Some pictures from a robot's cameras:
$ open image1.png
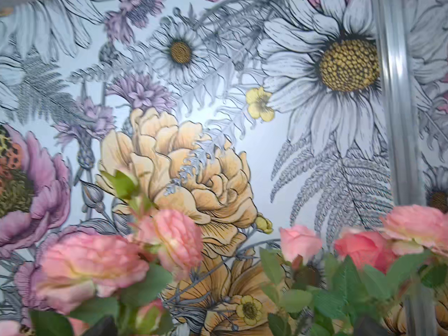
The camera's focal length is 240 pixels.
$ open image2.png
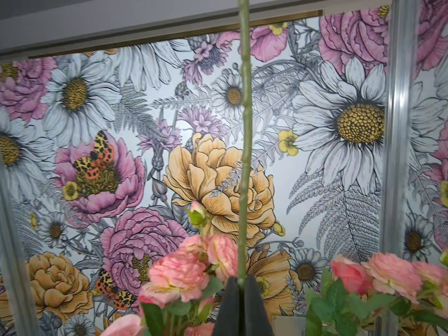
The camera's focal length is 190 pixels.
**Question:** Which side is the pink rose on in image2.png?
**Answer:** right

